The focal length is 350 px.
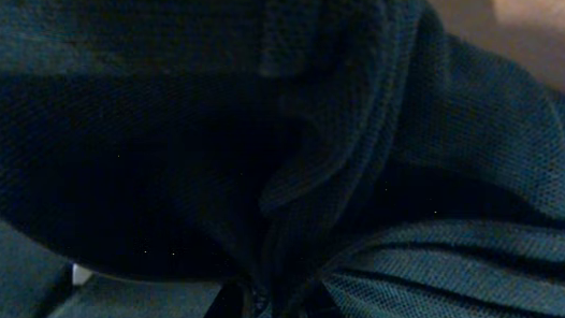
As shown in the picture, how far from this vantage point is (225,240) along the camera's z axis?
0.09m

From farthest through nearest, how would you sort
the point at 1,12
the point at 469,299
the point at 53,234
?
the point at 469,299 → the point at 53,234 → the point at 1,12

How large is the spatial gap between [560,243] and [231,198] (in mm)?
106

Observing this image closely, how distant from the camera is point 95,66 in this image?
0.08 m

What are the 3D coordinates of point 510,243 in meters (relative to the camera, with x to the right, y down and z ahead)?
(0.072, 0.027, 0.112)

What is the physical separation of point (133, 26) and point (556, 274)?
0.15 metres

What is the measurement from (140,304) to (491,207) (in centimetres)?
11.3

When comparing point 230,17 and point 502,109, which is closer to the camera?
point 230,17

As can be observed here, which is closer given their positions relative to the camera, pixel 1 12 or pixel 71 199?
pixel 1 12

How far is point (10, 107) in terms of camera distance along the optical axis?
7.8cm

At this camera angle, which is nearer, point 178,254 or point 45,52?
point 45,52

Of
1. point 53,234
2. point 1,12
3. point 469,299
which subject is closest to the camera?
point 1,12

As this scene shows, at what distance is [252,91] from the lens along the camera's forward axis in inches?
3.42

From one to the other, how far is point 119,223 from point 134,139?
2.5 cm

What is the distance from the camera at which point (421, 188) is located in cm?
10.4

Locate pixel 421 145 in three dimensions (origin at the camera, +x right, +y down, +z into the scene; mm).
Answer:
(39, -4, 100)

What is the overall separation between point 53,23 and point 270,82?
0.05 metres

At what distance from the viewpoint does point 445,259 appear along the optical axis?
0.11 metres

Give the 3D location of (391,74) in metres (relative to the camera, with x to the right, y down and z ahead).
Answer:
(0.027, -0.021, 0.087)

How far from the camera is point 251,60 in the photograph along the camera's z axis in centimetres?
7.9

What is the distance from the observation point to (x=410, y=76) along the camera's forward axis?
9.5cm

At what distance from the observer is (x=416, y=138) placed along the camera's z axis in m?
0.10

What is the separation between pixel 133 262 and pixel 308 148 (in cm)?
5.8
